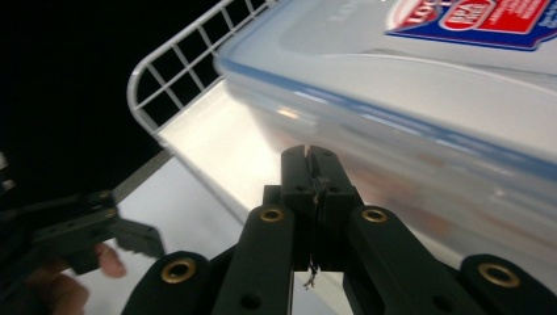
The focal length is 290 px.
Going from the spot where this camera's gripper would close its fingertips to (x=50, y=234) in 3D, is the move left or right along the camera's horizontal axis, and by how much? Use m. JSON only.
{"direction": "left", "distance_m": 0.150}

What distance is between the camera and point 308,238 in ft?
0.26

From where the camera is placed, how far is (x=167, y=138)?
0.23 meters

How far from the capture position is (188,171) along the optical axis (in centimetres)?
49.2

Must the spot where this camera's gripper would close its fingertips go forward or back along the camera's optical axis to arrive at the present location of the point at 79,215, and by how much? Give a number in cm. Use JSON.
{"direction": "forward", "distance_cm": 7.6}

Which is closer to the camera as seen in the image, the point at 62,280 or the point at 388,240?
the point at 388,240

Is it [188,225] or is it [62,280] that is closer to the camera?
[62,280]

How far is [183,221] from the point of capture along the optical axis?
1.396ft

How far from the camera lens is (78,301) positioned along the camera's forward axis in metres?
0.22

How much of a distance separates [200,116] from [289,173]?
0.568ft

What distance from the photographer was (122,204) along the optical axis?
49.0cm

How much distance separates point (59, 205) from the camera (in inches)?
7.55

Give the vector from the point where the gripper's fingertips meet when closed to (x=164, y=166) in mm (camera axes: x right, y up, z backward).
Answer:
(-216, -10, -409)

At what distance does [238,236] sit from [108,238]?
0.673ft

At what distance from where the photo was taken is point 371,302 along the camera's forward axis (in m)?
0.06

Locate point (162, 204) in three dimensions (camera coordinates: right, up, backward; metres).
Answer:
(-0.187, -0.076, -0.461)

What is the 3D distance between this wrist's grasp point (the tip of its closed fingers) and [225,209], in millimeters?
320

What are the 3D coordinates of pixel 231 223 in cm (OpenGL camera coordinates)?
(-6.4, -9.3, -39.7)

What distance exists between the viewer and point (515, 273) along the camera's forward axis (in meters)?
0.05

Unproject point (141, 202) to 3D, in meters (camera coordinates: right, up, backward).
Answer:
(-0.230, -0.077, -0.479)

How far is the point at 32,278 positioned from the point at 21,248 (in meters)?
0.05

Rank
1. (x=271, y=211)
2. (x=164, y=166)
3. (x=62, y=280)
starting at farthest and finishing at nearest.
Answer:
(x=164, y=166) → (x=62, y=280) → (x=271, y=211)

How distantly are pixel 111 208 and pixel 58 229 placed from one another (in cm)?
3.1

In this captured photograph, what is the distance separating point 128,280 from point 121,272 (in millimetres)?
228

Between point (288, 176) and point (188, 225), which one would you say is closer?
point (288, 176)

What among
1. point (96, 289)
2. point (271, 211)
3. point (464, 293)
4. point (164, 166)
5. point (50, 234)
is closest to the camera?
point (464, 293)
